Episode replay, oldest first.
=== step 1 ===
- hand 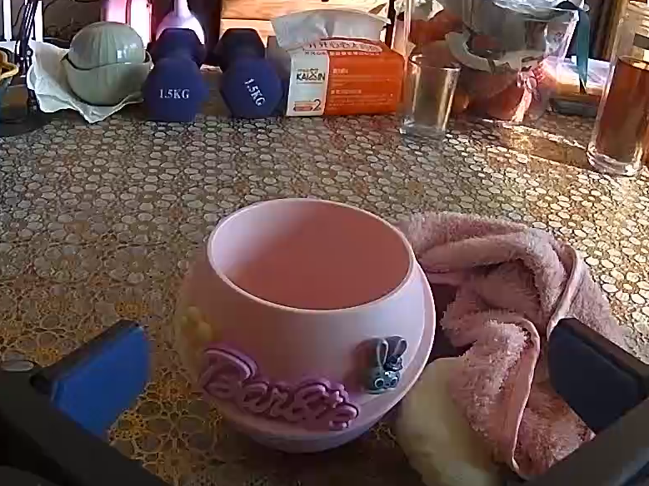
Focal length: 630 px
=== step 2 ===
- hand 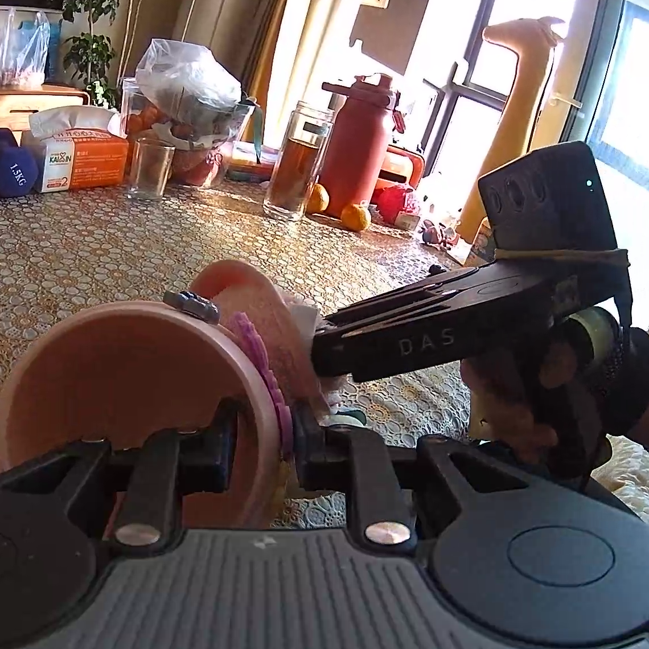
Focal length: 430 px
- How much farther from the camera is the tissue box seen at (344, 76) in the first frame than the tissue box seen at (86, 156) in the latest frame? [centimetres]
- 14.7 centimetres.
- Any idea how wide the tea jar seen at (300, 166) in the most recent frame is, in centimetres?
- About 5.9 centimetres.
